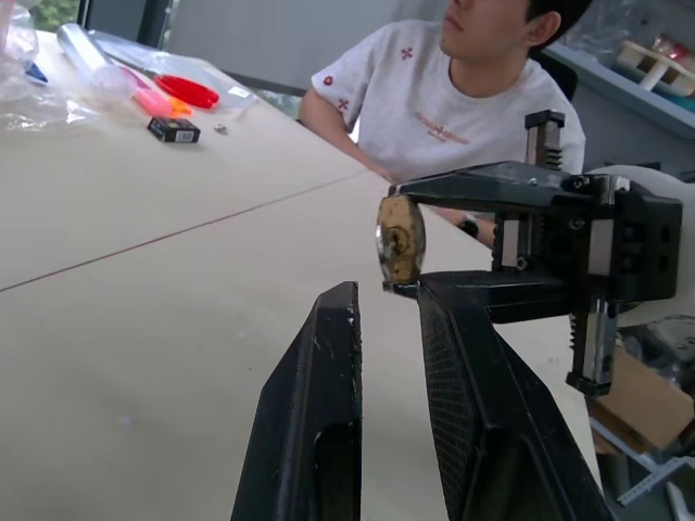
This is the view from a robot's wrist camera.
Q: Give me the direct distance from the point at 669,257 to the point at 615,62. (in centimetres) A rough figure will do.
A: I get 145 cm.
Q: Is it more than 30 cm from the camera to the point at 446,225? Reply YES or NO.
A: YES
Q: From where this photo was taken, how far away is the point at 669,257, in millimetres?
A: I'd say 146 mm.
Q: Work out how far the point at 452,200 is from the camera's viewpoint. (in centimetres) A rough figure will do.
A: Roughly 13 cm.
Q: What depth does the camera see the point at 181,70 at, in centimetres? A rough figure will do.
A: The depth is 58 cm.
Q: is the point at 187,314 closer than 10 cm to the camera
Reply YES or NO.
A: NO
